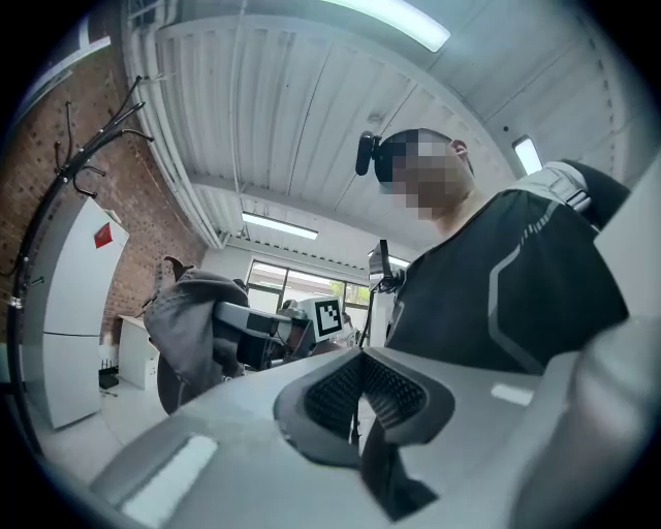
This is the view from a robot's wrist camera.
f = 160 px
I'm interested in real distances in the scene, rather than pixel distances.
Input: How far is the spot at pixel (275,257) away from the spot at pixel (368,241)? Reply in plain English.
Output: The distance separating the spot at pixel (275,257) and the spot at pixel (368,241) is roughly 218 centimeters.
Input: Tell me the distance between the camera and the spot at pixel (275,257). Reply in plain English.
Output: The z-distance from the camera to the spot at pixel (275,257) is 358 centimeters.
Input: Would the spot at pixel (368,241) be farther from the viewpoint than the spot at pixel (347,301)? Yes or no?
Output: no
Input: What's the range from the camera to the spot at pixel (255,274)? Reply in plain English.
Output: Looking through the camera, the spot at pixel (255,274) is about 343 centimeters away.
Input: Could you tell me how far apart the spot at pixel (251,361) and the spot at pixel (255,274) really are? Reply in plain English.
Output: Straight-line distance, the spot at pixel (251,361) to the spot at pixel (255,274): 365 centimeters.
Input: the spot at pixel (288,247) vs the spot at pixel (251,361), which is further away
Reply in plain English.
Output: Of the spot at pixel (288,247) and the spot at pixel (251,361), the one sitting further away is the spot at pixel (288,247).
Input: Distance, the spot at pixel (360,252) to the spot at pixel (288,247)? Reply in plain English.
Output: The spot at pixel (288,247) lies at a distance from the spot at pixel (360,252) of about 163 centimeters.
